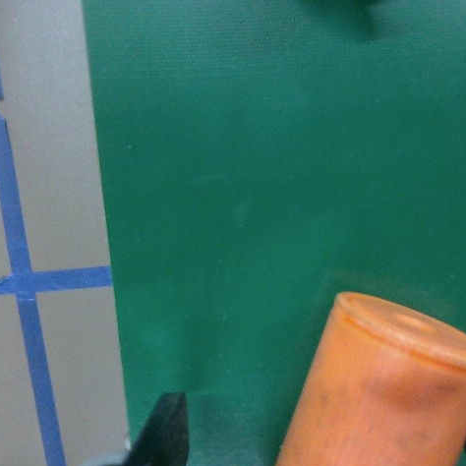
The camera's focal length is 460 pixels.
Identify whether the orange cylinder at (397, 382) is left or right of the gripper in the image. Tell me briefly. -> The answer is right.
